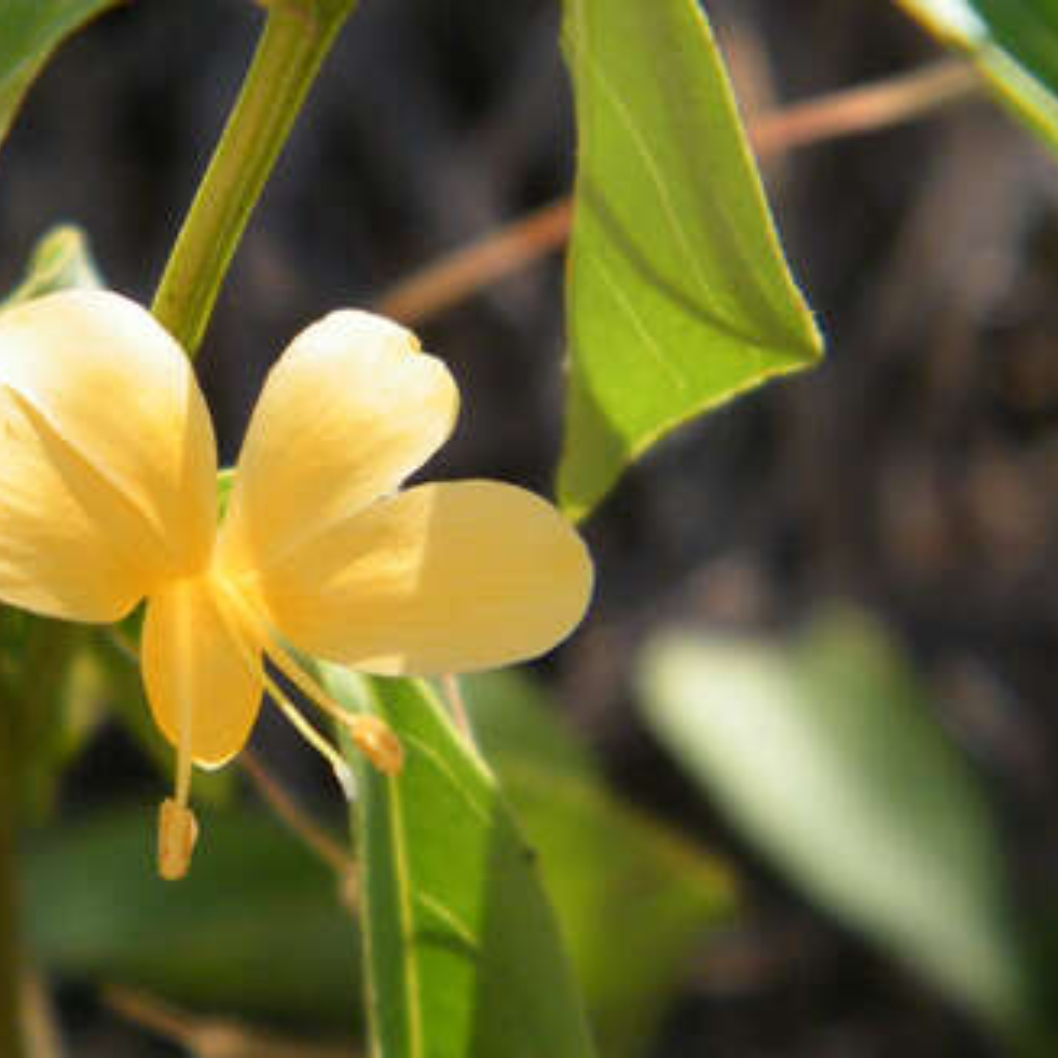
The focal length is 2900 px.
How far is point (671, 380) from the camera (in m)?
0.148
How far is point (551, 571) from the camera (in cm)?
14.1
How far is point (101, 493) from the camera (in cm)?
14.0
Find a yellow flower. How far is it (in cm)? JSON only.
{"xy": [283, 545], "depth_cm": 14.3}
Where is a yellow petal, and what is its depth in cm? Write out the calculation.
Location: (435, 580)
Opposite edges: (263, 600), (590, 564)
Size in the image = sqrt((590 - 263)^2 + (600 - 564)^2) = 329 px
True size ≈ 1.6 cm
Distance = focal length * true size / size in the image = 2900 * 1.6 / 329 = 14.1 cm
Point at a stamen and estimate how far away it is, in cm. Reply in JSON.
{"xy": [179, 807], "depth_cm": 14.1}
